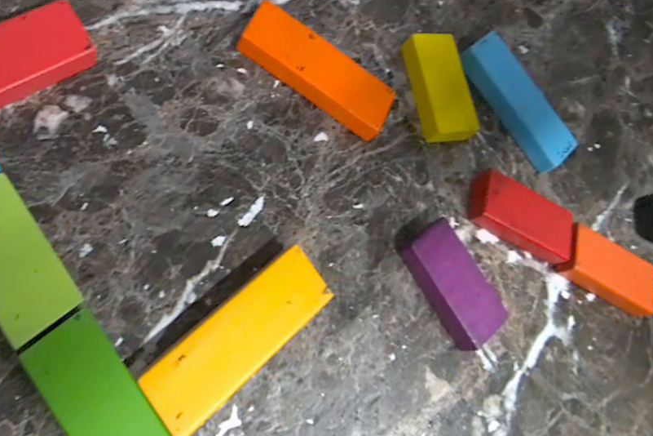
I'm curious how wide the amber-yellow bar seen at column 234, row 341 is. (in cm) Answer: 3.1 centimetres
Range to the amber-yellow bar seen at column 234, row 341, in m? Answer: 0.235 metres
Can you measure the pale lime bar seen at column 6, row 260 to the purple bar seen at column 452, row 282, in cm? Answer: 20.9 centimetres
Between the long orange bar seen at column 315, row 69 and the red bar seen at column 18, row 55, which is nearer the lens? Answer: the red bar
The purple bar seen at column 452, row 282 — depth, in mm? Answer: 283 millimetres
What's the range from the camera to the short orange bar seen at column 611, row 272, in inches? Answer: 12.7 inches
